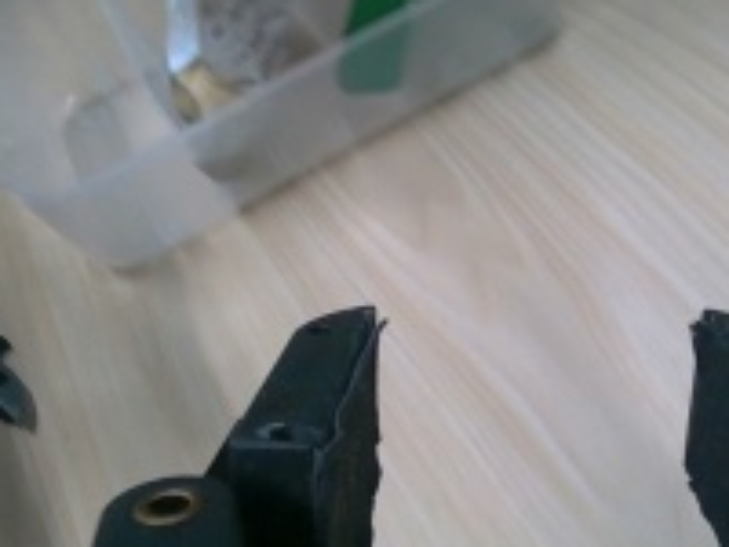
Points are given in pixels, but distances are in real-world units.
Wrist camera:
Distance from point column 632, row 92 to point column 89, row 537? 24.8 cm
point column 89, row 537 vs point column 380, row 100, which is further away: point column 380, row 100
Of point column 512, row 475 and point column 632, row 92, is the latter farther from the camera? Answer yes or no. yes
